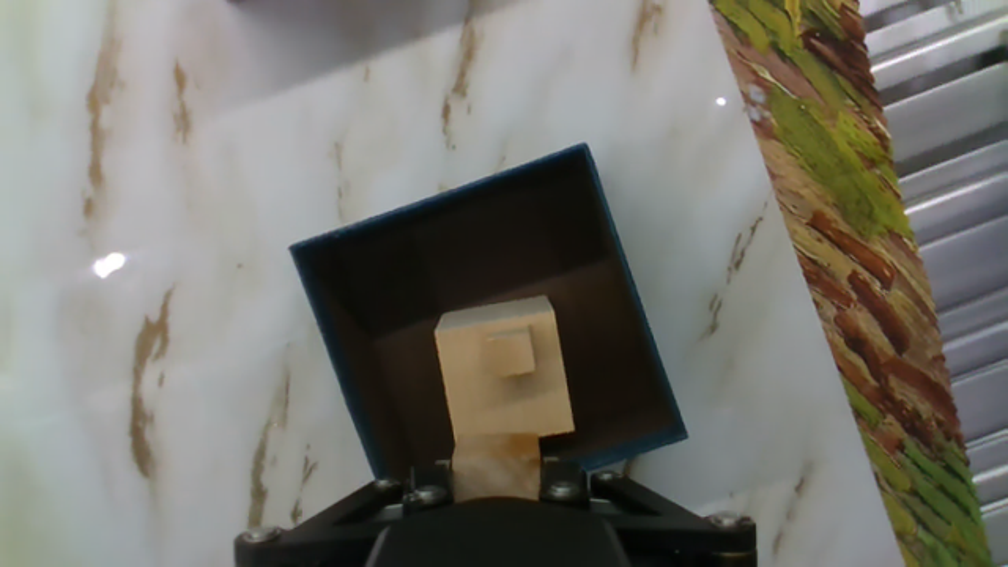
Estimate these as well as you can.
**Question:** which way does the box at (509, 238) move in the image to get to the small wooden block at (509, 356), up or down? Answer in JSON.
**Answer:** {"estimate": "down"}

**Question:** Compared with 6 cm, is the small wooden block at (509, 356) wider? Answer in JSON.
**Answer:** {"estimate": false}

